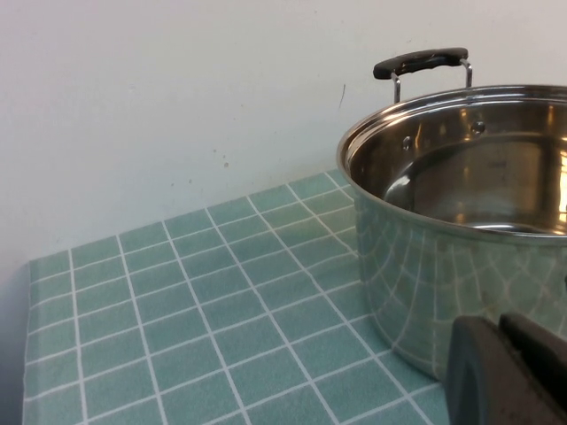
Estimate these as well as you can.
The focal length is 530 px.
Q1. Could you estimate how far the spot at pixel (x=73, y=65) is from the camera, in inches? Just the number.
A1. 18.7

Q2. Given the spot at pixel (x=555, y=89) and the spot at pixel (x=283, y=100), return the one farther from the camera.
A2. spot at pixel (x=283, y=100)

Q3. What's the length of the vector from the spot at pixel (x=159, y=149) to the spot at pixel (x=531, y=280), in inches? Just the number.
A3. 14.9

Q4. i need the depth for the spot at pixel (x=531, y=280)
(in inches) Just the number.
A4. 10.7

Q5. how far away is the spot at pixel (x=159, y=149) from the camera in this shot
(in inches) Just the number.
A5. 21.3

